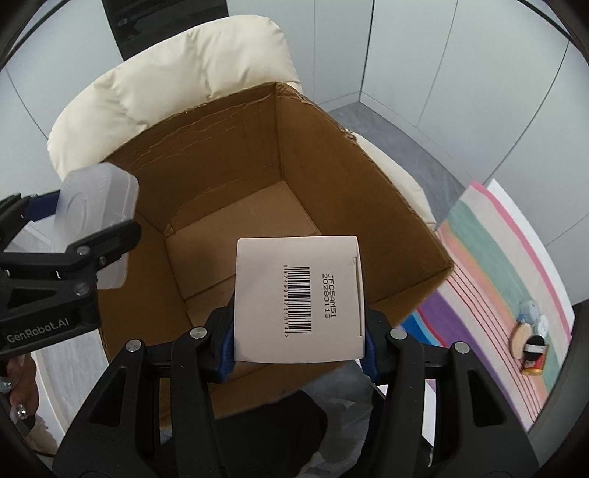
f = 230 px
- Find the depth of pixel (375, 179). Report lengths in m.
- Depth: 0.186 m.
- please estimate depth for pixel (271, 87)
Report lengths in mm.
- Roughly 249 mm from the viewpoint.
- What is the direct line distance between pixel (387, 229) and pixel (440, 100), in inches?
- Around 40.0 in, point to point.
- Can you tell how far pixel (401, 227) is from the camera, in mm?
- Estimated at 180 mm.
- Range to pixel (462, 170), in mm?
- It's 885 mm away.
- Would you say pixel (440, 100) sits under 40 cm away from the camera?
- No.
